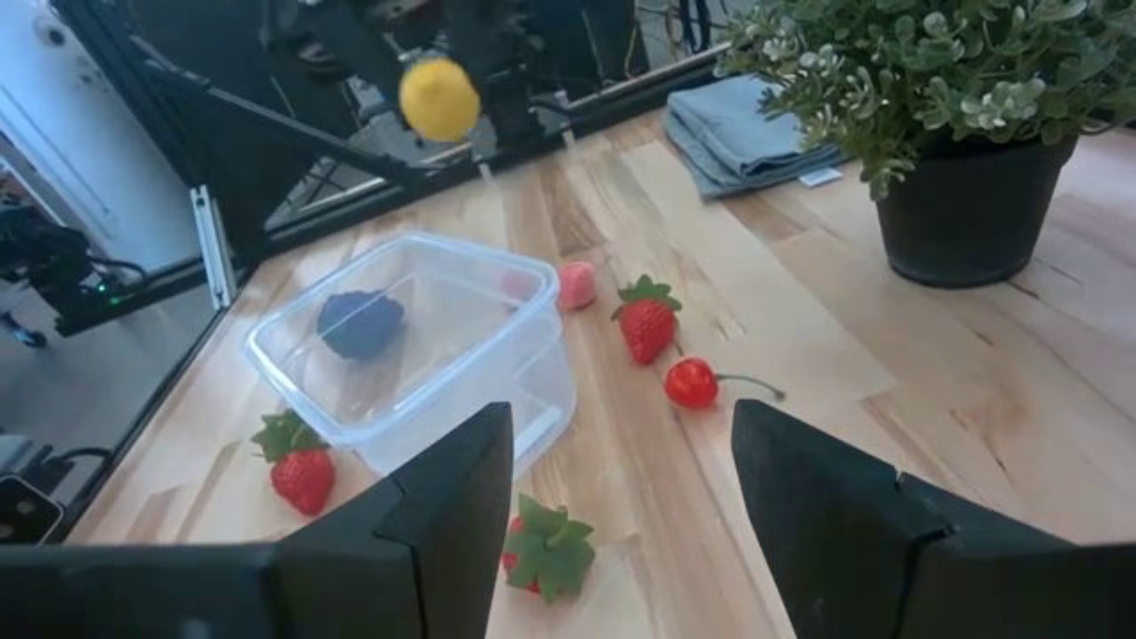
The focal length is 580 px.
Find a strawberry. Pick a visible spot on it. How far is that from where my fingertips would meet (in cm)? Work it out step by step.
Where the fingertips would meet: pixel (626, 423), depth ≈ 10.9 cm
Strawberry: pixel (645, 316), depth ≈ 31.5 cm
Ahead = object depth − fingertip depth = 31.5 − 10.9 = 20.6 cm
Right of the fingertips ≈ 3.0 cm
Down from the fingertips ≈ -2.3 cm
Total distance = √(ahead² + right² + down²) = √(20.6² + 3.0² + (-2.3)²) = 20.9 cm
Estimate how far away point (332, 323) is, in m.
0.348
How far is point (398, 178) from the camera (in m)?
0.695
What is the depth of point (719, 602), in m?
0.205
